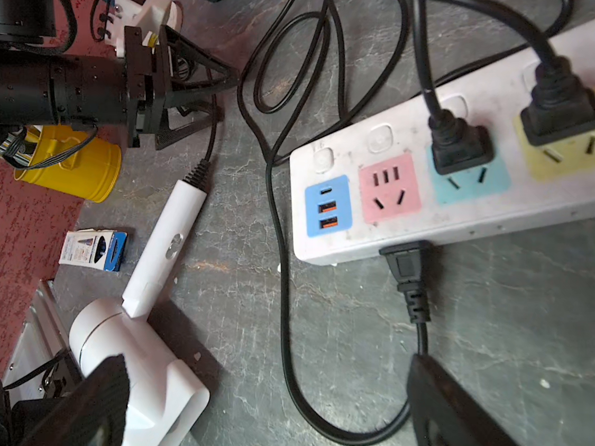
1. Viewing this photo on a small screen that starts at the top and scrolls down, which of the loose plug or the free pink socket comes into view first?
The free pink socket
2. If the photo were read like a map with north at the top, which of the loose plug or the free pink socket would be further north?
The free pink socket
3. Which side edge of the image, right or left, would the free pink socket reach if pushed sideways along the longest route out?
Left
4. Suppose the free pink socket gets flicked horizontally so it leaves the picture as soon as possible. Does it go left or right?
Right
